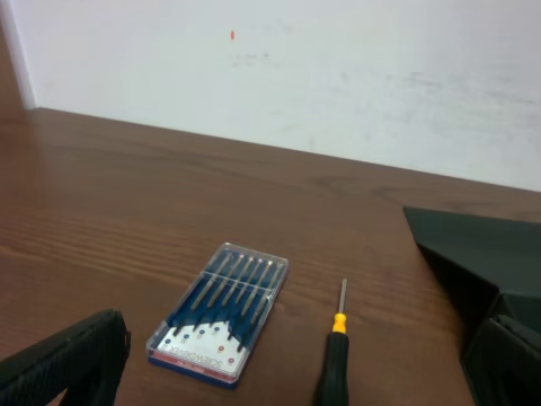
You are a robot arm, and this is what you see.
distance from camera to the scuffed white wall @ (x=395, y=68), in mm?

I'd say 517 millimetres.

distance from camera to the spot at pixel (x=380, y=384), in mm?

I'd say 264 millimetres.

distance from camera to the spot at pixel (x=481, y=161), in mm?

I'd say 552 millimetres.

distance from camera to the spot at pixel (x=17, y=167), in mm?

I'd say 507 millimetres.

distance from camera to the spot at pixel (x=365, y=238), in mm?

I'd say 419 millimetres.

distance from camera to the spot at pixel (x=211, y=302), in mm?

I'd say 317 millimetres.

